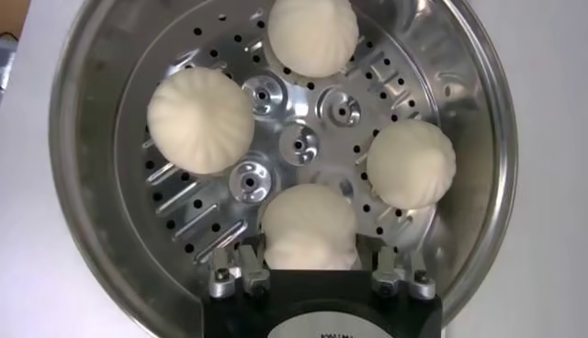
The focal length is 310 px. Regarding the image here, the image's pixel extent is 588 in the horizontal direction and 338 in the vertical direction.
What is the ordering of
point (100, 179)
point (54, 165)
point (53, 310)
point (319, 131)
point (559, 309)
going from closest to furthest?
point (54, 165) → point (100, 179) → point (319, 131) → point (53, 310) → point (559, 309)

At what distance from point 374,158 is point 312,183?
5.6cm

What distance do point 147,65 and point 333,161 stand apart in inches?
6.61

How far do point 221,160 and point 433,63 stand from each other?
20.3cm

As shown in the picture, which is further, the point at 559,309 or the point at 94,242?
the point at 559,309

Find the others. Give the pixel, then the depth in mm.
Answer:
(199, 119), 198 mm

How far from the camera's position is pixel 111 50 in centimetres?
19.2

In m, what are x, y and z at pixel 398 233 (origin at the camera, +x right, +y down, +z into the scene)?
(0.092, 0.055, 0.276)

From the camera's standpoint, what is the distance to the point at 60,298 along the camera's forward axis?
0.329 m

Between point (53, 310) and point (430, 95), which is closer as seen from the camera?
point (430, 95)

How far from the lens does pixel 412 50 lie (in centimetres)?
28.0

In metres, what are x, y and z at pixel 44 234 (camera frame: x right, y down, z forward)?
(-0.279, 0.069, 0.334)

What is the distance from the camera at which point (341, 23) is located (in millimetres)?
237

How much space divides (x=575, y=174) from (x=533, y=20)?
0.213 meters

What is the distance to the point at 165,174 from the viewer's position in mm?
231

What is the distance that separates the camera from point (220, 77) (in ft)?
0.707

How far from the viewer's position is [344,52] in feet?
0.812

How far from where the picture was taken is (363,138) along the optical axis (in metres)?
0.276
